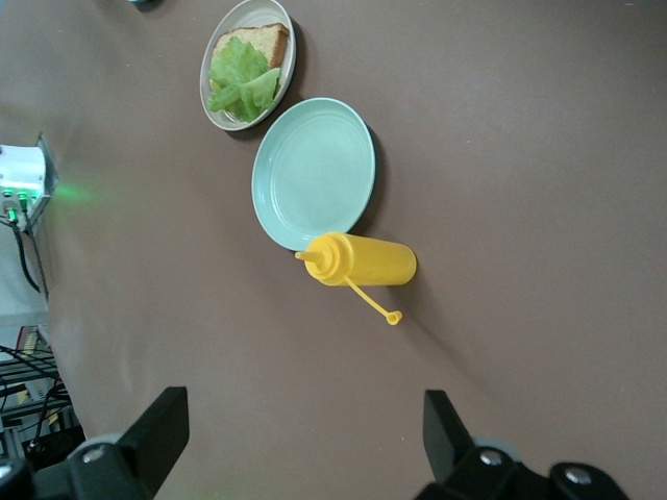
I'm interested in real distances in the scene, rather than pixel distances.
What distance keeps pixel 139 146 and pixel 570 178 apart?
760mm

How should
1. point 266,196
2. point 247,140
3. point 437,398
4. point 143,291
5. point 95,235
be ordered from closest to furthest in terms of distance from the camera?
point 437,398, point 266,196, point 247,140, point 143,291, point 95,235

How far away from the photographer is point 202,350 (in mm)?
656

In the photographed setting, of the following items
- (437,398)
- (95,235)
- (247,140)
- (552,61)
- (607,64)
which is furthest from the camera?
(95,235)

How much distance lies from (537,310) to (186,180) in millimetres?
589

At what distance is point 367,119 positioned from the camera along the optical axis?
501 mm

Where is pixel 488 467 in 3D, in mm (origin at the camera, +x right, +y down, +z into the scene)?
(38, 54, 100)

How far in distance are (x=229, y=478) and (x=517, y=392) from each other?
45.3cm

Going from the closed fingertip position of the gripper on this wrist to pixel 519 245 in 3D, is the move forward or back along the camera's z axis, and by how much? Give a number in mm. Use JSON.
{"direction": "forward", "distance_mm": 229}

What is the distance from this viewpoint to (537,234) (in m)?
0.39

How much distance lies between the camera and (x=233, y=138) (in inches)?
25.25

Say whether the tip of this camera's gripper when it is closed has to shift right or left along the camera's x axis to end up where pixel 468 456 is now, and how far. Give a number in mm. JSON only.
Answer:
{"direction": "right", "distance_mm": 46}

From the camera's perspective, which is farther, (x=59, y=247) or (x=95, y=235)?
(x=59, y=247)

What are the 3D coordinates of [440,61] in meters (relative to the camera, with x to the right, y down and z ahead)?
(0.117, -0.214, 0.451)

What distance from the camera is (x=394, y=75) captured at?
483 mm

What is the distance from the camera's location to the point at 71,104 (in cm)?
98.6

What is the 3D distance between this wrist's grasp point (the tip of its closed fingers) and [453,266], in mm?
301

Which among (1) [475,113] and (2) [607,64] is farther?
(1) [475,113]

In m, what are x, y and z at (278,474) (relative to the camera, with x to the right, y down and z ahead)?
(-0.079, 0.307, 0.551)

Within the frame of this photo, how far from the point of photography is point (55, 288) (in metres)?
0.98

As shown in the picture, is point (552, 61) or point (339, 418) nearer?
point (552, 61)

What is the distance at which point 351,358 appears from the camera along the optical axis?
1.624ft

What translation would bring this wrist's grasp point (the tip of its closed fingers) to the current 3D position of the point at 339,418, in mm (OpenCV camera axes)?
(15, 147, 336)

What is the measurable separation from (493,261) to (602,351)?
0.398 ft

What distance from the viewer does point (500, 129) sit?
0.41 m

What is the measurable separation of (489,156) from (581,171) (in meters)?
0.09

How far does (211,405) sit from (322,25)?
23.28 inches
